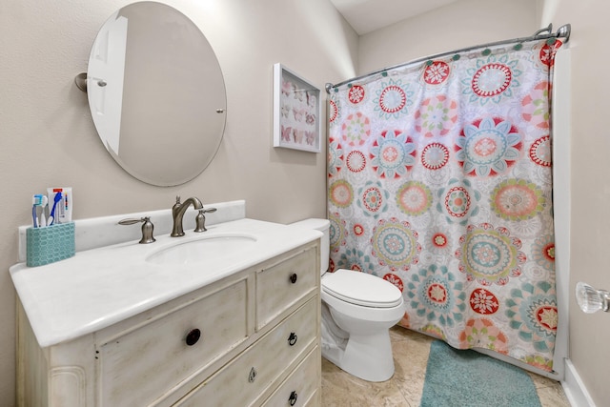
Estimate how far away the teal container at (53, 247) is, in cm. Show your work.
Edges: (26, 244), (75, 244)
True span ≈ 13.3 cm
Span in the image = 75 − 26 = 49 px
Focal length ≈ 250 px
Depth = focal length × true span ÷ span in the image = 250 × 13.3 ÷ 49 = 67.9 cm
